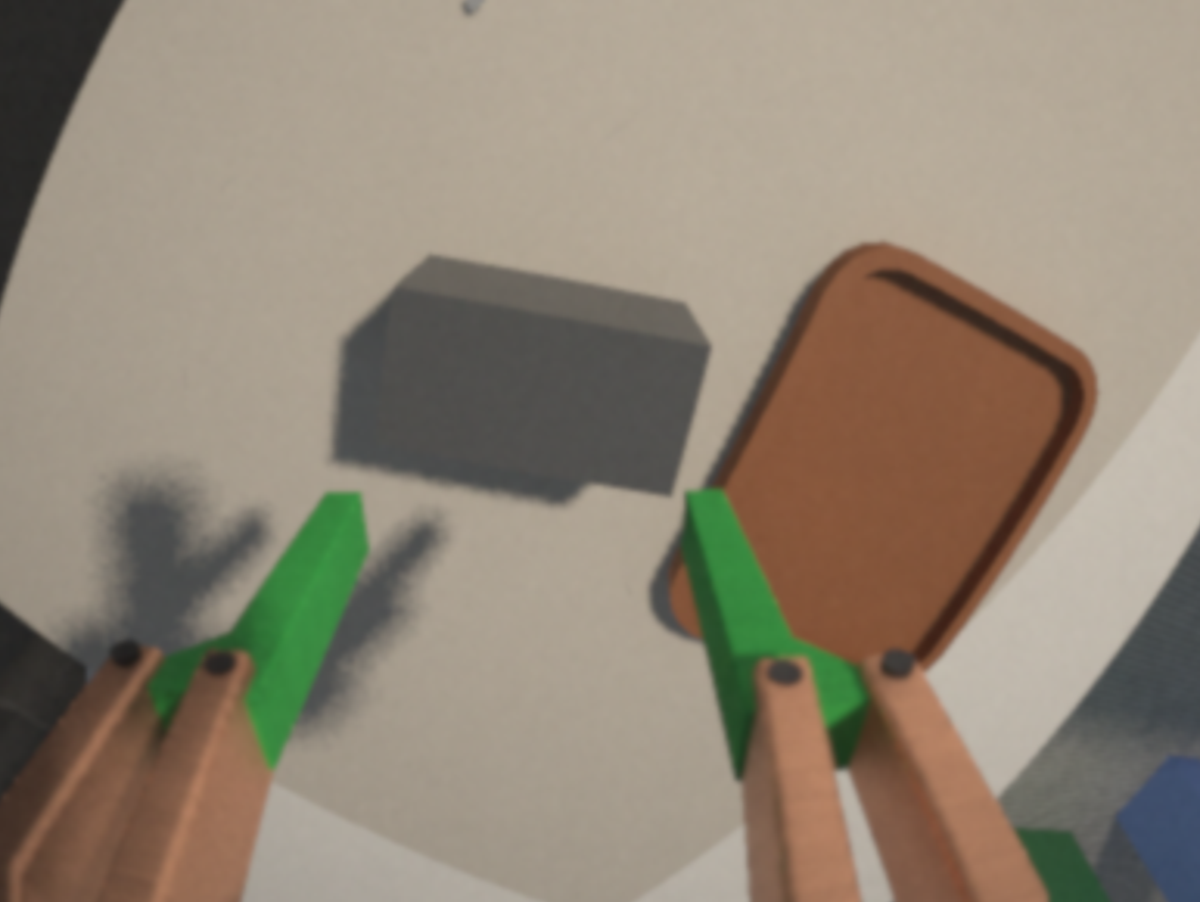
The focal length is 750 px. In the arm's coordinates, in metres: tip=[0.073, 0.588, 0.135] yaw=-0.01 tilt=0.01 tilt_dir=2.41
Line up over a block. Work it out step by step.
Block: pixel (542, 374)
Spot straight below the gripper: (539, 392)
Offset right in the image ~ 0.001 m
Offset up in the image ~ 0.005 m
Image right, in the arm's axes = (cos(yaw), sin(yaw)) = (cos(-0.01), sin(-0.01)) = (1.000, -0.010)
Image up, in the arm's axes = (-sin(yaw), cos(yaw)) = (0.010, 1.000)
Move = offset right * image right + offset up * image up = 0.001 * (1.000, -0.010) + 0.005 * (0.010, 1.000) = (0.001, 0.005) m
New position = tip + move = (0.073, 0.588) + (0.001, 0.005) = (0.074, 0.593) m
Length of the move = sqrt(0.001**2 + 0.005**2) = 0.005 m
Lined up to begin with (within 0.02 m)? 0.005 < 0.02, so yes
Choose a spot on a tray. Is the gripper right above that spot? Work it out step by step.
Tray: pixel (900, 455)
Spot straight below the gripper: (539, 392)
Offset right in the image ~ 0.133 m
Offset up in the image ~ -0.046 m
Image right, in the arm's axes = (cos(yaw), sin(yaw)) = (cos(-0.01), sin(-0.01)) = (1.000, -0.010)
Image up, in the arm's axes = (-sin(yaw), cos(yaw)) = (0.010, 1.000)
Move = offset right * image right + offset up * image up = 0.133 * (1.000, -0.010) + (-0.046) * (0.010, 1.000) = (0.133, -0.047) m
New position = tip + move = (0.073, 0.588) + (0.133, -0.047) = (0.206, 0.541) m
Length of the move = sqrt(0.133**2 + (-0.047)**2) = 0.141 m
Lined up (within 0.02 m)? 0.141 >= 0.02, so no
